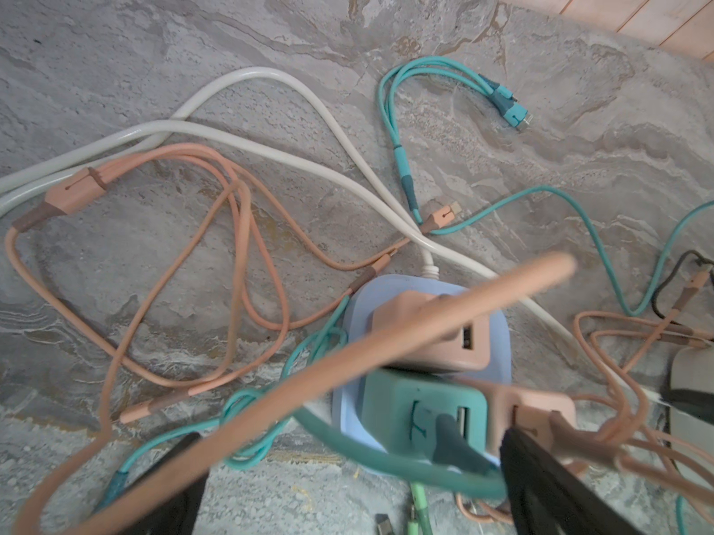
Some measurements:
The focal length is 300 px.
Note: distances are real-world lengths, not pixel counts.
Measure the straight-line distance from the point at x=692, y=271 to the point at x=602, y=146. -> 5.2 in.
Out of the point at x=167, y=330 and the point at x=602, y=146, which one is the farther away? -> The point at x=602, y=146.
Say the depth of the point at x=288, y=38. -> 8.6 in.
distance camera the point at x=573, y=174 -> 10.2 in.
